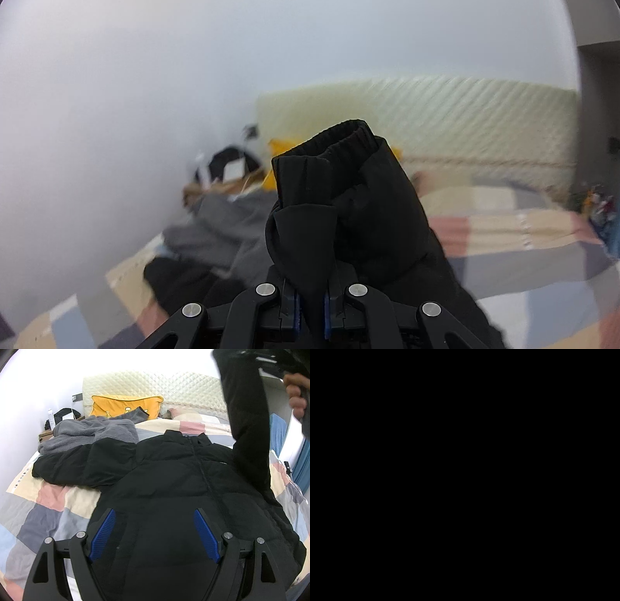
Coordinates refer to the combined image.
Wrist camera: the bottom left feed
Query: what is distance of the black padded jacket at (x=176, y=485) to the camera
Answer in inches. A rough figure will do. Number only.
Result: 12
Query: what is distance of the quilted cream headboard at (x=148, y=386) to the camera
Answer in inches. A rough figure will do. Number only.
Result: 36
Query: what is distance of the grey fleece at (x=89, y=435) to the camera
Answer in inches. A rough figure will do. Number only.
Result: 21
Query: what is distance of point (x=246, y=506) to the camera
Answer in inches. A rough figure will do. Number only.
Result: 9
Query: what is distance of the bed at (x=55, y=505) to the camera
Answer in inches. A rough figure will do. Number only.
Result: 11
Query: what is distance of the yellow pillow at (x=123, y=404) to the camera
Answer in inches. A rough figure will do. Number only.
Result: 36
